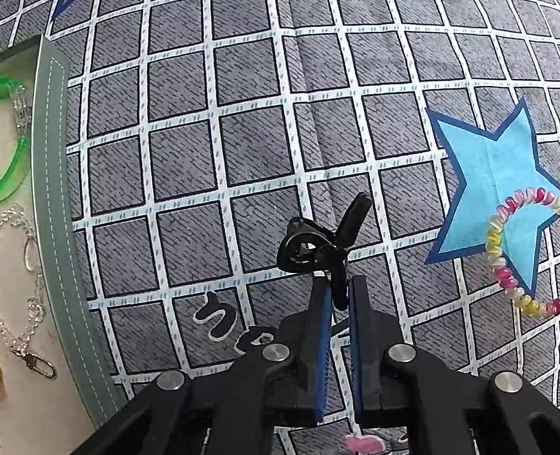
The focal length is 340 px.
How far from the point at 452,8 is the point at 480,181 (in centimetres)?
12.9

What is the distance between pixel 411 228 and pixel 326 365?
0.11 meters

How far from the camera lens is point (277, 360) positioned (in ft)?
0.27

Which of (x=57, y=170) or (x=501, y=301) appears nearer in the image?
(x=57, y=170)

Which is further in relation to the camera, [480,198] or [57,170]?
[480,198]

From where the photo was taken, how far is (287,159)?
170 mm

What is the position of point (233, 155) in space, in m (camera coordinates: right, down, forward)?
(-0.024, -0.037, 0.172)

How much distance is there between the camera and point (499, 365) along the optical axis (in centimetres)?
17.2

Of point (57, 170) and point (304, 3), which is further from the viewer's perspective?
point (304, 3)

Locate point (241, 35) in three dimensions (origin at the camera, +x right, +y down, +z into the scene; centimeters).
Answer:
(-2.6, -10.9, 17.3)

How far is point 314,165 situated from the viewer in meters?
0.17

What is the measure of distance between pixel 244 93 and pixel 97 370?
0.548ft

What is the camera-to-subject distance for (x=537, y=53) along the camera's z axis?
0.606ft

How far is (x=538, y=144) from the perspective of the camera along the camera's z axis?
0.586ft

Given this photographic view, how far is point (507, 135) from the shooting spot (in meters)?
0.18

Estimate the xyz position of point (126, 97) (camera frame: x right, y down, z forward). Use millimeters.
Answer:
(-90, -70, 169)

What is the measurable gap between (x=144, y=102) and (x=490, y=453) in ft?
0.68

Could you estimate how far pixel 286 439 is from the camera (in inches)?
6.54

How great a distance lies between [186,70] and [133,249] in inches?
3.95

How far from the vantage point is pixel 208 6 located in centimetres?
17.3

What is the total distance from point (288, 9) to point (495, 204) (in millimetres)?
175
